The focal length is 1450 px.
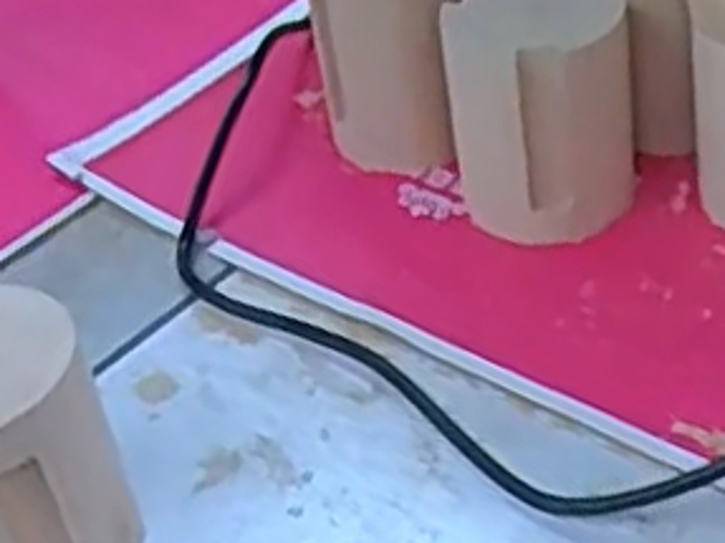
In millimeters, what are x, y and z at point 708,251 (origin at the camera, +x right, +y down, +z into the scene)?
(153, -9, 634)

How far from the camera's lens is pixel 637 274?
24.72 inches

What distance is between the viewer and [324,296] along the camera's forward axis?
65.2cm

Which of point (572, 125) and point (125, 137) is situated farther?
point (125, 137)

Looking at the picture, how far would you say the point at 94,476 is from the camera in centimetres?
51.0

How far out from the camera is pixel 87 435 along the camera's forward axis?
1.644ft

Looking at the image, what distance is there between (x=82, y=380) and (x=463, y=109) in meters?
0.228

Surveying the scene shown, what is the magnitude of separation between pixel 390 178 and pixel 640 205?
0.412 ft

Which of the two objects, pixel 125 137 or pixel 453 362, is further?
pixel 125 137

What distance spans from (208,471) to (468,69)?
203 mm

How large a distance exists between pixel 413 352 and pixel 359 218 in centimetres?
10.3

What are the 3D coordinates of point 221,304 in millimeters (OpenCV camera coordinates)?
(-63, 15, 656)

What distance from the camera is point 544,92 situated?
1.979 feet

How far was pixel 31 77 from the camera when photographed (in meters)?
0.831

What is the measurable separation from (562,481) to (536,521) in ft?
0.067

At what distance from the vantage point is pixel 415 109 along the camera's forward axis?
691 mm

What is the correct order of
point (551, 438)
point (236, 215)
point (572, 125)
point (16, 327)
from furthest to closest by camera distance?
point (236, 215) → point (572, 125) → point (551, 438) → point (16, 327)

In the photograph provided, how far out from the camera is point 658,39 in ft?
2.103

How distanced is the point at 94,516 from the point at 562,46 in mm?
264

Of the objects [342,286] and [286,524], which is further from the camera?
[342,286]

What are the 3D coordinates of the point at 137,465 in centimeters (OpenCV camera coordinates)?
(-9.0, 7.8, 58.7)

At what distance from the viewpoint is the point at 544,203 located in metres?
0.639

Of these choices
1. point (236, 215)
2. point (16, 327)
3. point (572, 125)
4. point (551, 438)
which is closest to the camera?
point (16, 327)
